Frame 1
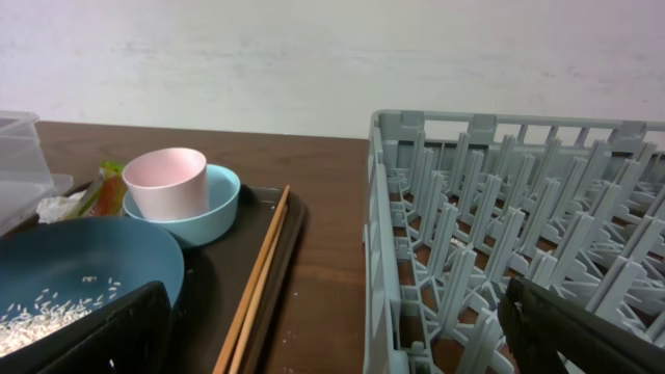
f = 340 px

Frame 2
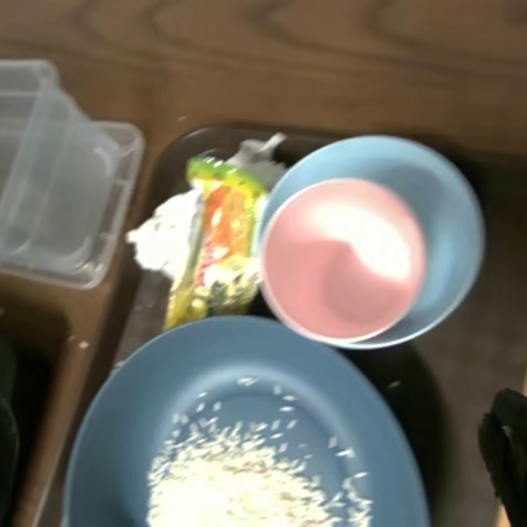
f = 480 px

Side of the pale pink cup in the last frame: right.
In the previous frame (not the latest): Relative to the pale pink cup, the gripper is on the right.
